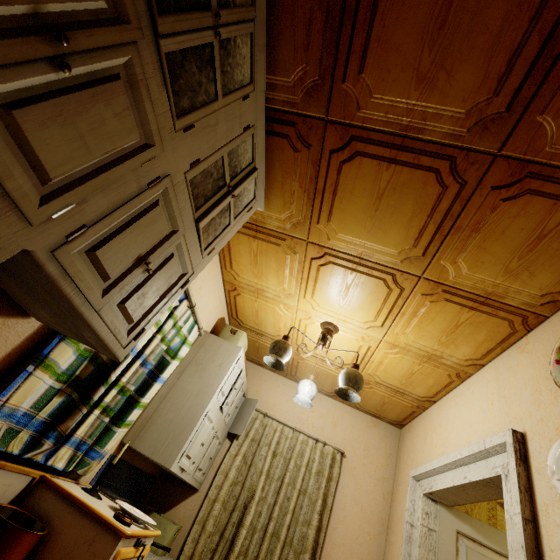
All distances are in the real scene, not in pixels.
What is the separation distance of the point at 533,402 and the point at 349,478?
2331 mm

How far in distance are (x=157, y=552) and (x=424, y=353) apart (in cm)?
294

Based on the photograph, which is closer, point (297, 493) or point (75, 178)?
point (75, 178)

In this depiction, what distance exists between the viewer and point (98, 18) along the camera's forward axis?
2.10 ft

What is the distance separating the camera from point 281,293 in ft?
8.82

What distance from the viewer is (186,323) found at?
2398 millimetres

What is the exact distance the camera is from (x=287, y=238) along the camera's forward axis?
2.18 m

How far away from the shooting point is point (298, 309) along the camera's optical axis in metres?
2.75

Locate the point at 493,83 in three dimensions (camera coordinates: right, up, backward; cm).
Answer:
(87, 81, -115)

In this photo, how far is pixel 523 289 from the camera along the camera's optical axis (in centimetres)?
168

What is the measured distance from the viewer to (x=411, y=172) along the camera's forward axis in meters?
1.50

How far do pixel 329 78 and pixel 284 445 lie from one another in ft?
11.7

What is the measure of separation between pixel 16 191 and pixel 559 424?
233cm

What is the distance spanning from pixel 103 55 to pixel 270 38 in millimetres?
986

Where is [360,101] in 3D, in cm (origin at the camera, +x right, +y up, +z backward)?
(39, 88, -138)

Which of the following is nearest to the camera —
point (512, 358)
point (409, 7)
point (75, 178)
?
point (75, 178)

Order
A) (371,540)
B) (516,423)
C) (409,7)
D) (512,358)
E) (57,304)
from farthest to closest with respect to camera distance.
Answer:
(371,540)
(512,358)
(516,423)
(409,7)
(57,304)

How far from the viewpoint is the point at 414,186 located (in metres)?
1.54

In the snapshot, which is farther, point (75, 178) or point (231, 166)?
point (231, 166)

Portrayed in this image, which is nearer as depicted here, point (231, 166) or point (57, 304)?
point (57, 304)

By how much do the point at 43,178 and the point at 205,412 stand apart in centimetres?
219

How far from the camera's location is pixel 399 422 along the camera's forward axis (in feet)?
11.4

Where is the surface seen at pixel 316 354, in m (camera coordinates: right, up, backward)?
(0.42, -0.86, -3.20)
